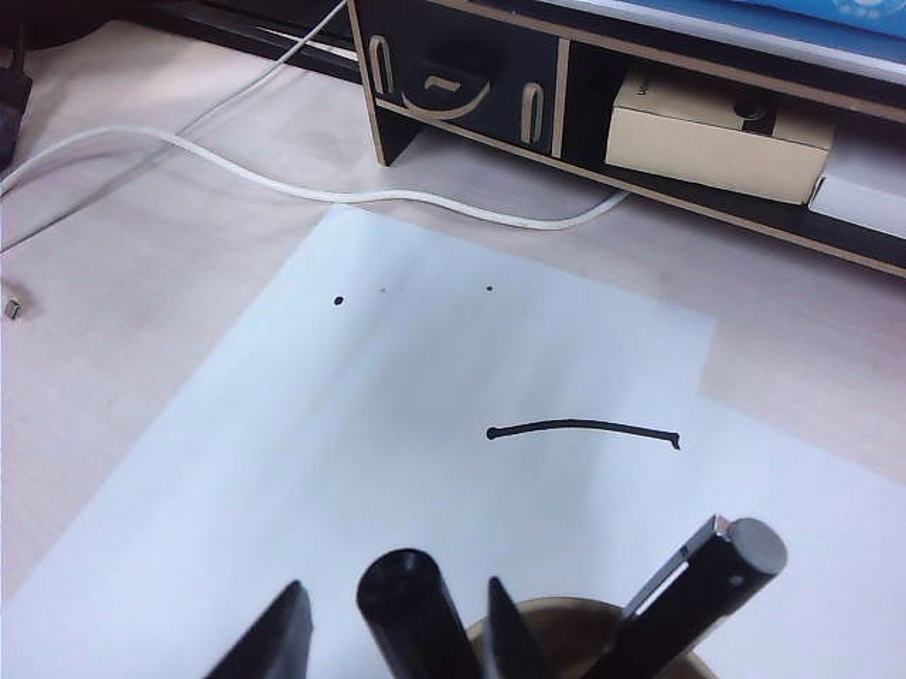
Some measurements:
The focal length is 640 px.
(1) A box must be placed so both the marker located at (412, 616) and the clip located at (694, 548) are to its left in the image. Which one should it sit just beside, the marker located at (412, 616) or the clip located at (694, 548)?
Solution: The clip
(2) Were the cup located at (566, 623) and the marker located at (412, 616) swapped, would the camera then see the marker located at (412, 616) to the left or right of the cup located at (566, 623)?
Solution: Right
